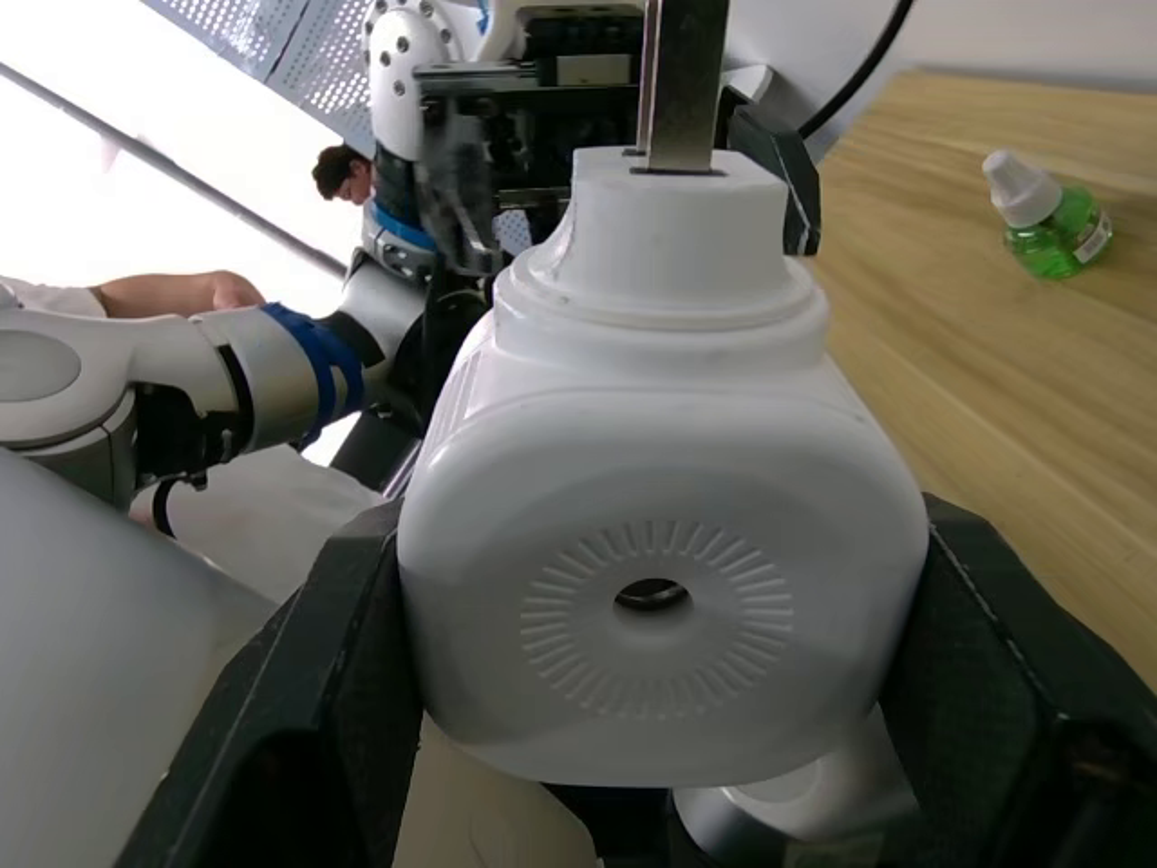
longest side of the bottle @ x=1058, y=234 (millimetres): 67
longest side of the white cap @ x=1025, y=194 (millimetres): 44
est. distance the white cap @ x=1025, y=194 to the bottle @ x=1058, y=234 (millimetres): 33
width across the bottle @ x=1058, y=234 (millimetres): 44
